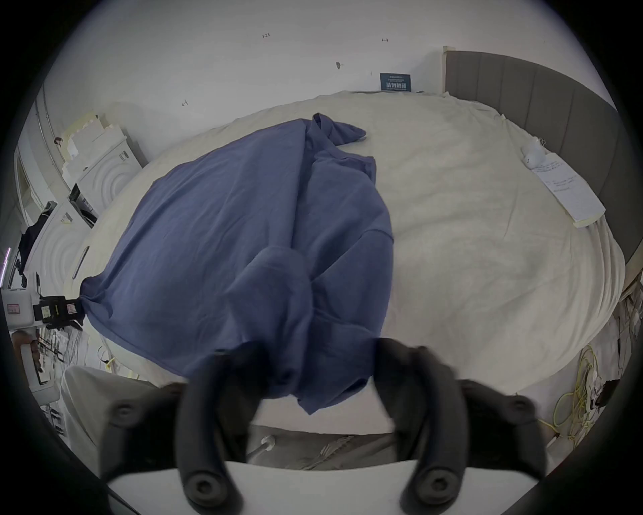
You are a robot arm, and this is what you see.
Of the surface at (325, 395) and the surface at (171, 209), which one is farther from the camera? Probably the surface at (171, 209).
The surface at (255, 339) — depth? Close to 83mm.
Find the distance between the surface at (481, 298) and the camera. Depth: 126mm.
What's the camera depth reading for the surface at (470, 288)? 133mm from the camera.
